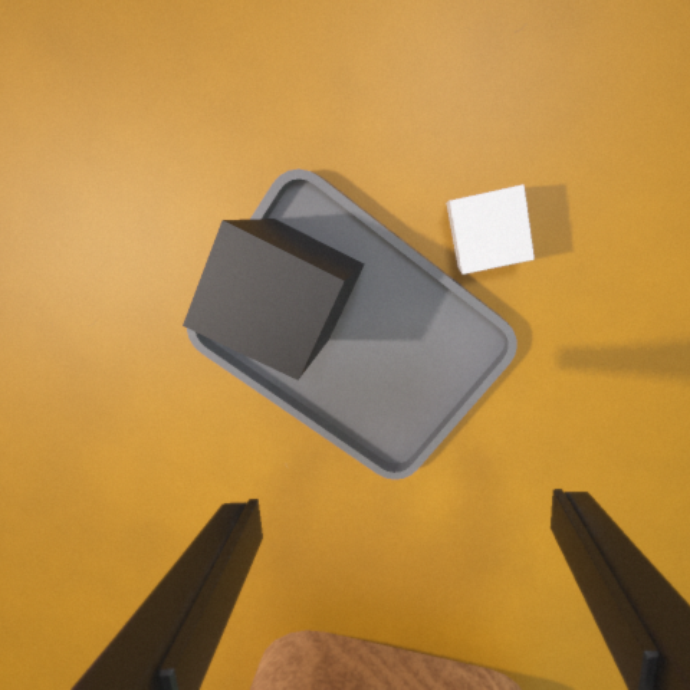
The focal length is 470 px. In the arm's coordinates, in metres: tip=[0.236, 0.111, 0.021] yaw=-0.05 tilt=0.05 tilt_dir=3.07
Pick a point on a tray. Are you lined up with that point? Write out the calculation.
Tray: at (380, 341)
Spot straight below the gripper: (416, 356)
Offset right in the image ≈ -0.017 m
Offset up in the image ≈ 0.007 m
Image right, in the arm's axes = (cos(yaw), sin(yaw)) = (cos(-0.05), sin(-0.05)) = (0.999, -0.050)
Image up, in the arm's axes = (-sin(yaw), cos(yaw)) = (0.050, 0.999)
Move = offset right * image right + offset up * image up = -0.017 * (0.999, -0.050) + 0.007 * (0.050, 0.999) = (-0.017, 0.008) m
New position = tip + move = (0.236, 0.111) + (-0.017, 0.008) = (0.219, 0.119) m
Distance to move = sqrt((-0.017)^2 + 0.008^2) = 0.019 m
Lined up (within 0.02 m)? 0.019 < 0.02, so yes
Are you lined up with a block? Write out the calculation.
Block: at (272, 293)
Spot straight below the gripper: (416, 356)
Offset right in the image ≈ -0.047 m
Offset up in the image ≈ 0.039 m
Image right, in the arm's axes = (cos(yaw), sin(yaw)) = (cos(-0.05), sin(-0.05)) = (0.999, -0.050)
Image up, in the arm's axes = (-sin(yaw), cos(yaw)) = (0.050, 0.999)
Move = offset right * image right + offset up * image up = -0.047 * (0.999, -0.050) + 0.039 * (0.050, 0.999) = (-0.045, 0.041) m
New position = tip + move = (0.236, 0.111) + (-0.045, 0.041) = (0.191, 0.152) m
Distance to move = sqrt((-0.045)^2 + 0.041^2) = 0.061 m
Lined up (within 0.02 m)? 0.061 >= 0.02, so no
